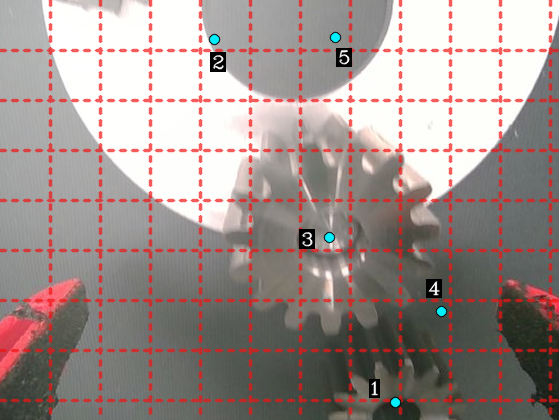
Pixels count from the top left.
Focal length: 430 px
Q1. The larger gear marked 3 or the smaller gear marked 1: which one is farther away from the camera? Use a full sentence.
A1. Checking the larger gear marked 3 against the smaller gear marked 1, the farther from the camera turns out to be the smaller gear.

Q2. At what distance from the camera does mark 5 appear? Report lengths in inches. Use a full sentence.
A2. From where the picture was taken, mark 5 is about 4.7 in away.

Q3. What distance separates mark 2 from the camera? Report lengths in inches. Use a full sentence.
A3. Mark 2 appears at a camera distance of 4.7 in.

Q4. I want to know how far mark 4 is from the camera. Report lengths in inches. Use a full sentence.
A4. Relative to the camera, mark 4 sits at a depth of 6.1 in.

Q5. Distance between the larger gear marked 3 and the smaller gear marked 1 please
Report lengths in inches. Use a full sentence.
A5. A straight line from the larger gear marked 3 to the smaller gear marked 1 would be 2.9 in long.

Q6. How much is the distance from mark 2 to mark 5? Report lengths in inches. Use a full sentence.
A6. Going straight from mark 2 to mark 5 covers 1.4 in.

